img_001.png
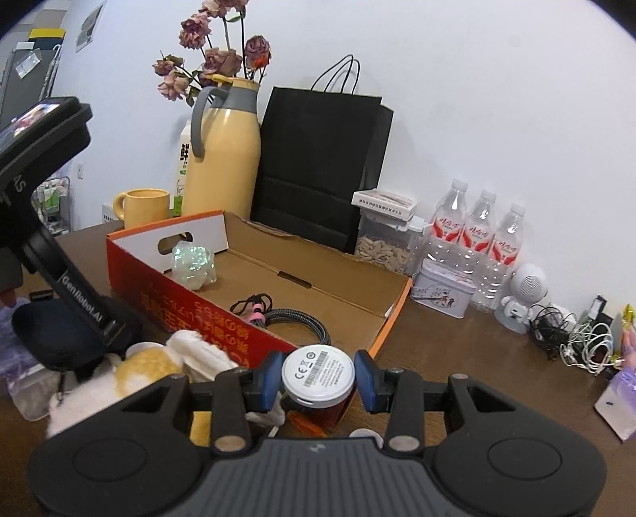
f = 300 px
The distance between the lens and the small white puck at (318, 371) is 12.9 cm.
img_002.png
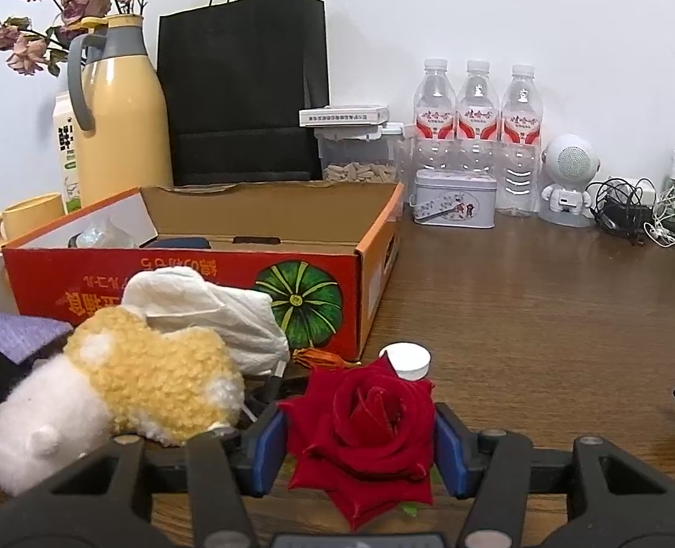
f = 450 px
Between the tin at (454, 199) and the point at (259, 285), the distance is 35.3 cm.
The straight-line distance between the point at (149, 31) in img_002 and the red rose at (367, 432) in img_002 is 83.2 cm.
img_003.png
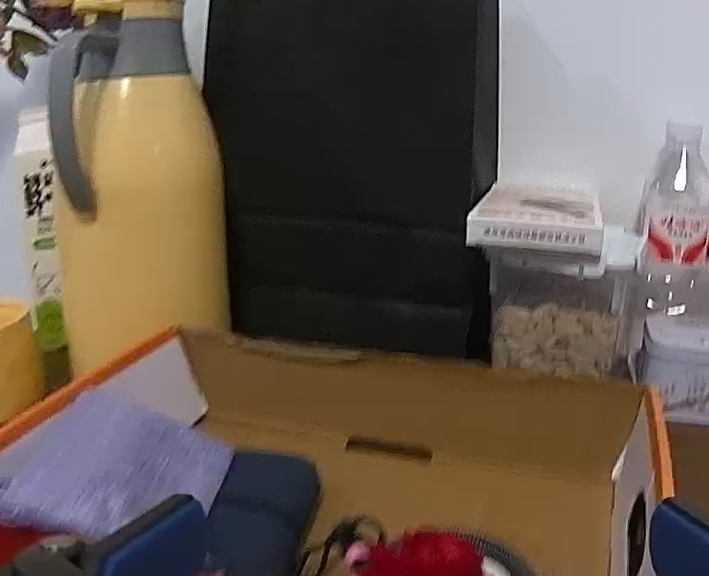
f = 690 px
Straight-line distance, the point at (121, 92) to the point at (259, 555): 33.3 cm.
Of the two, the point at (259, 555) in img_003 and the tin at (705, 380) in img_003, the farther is the tin at (705, 380) in img_003.
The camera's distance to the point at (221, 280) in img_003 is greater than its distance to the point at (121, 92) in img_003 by 7.7 cm.
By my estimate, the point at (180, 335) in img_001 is 18.2 cm from the camera.
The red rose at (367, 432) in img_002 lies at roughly 11.7 cm from the camera.
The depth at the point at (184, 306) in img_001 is 24.1 cm.
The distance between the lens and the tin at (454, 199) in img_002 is 53.9 cm.
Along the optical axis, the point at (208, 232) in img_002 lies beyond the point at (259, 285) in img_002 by 25.5 cm.
